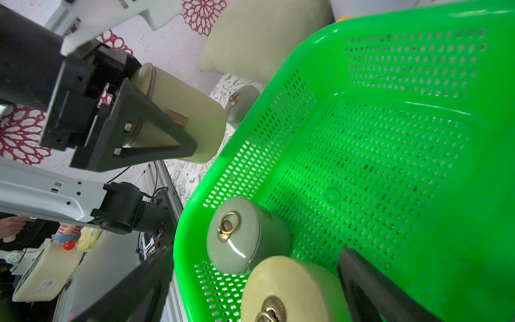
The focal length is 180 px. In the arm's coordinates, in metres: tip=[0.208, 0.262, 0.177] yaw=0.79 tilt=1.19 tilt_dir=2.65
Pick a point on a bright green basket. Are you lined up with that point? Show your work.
Bright green basket: pixel (371, 148)
Where the gripper would land if it went straight down: (310, 273)
Offset right in the image ≈ 0.078 m
Offset up in the image ≈ 0.140 m
Image right, in the arm's axes = (cos(yaw), sin(yaw)) = (cos(0.79), sin(0.79)) = (0.704, 0.710)
Image up, in the arm's axes = (-sin(yaw), cos(yaw)) = (-0.710, 0.704)
Move = offset right * image right + offset up * image up = 0.078 * (0.704, 0.710) + 0.140 * (-0.710, 0.704) = (-0.044, 0.154) m
Goal = tip + move = (0.208, 0.262) + (-0.044, 0.154) = (0.164, 0.416) m
Distance to move = sqrt((-0.044)^2 + 0.154^2) = 0.160 m
Lined up (within 0.02 m)? 0.160 >= 0.02, so no
